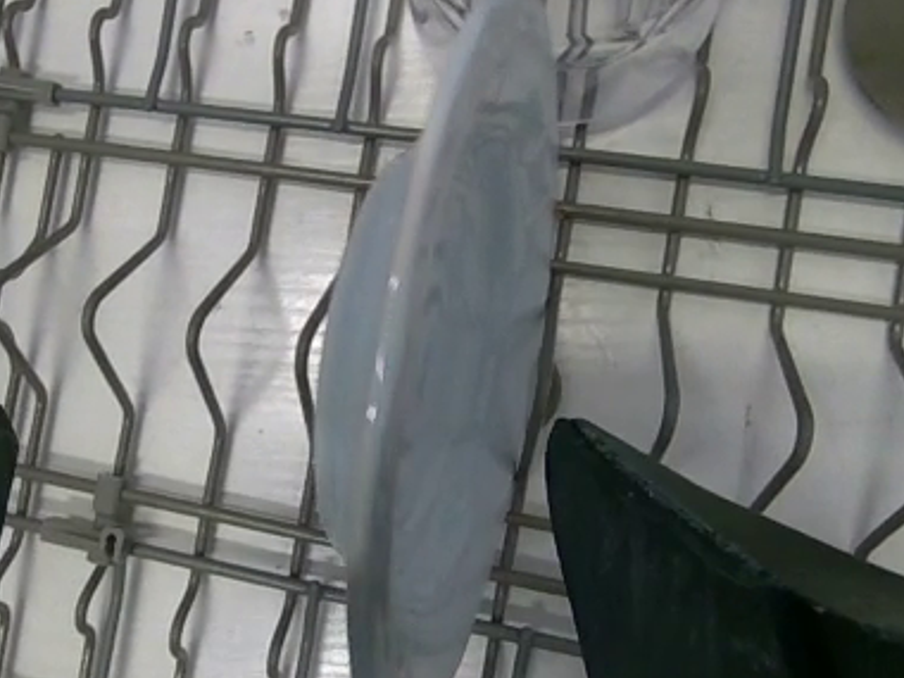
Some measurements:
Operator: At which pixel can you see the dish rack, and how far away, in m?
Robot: [10, 105], 0.295 metres
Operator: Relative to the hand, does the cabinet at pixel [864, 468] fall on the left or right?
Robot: No cabinet visible.
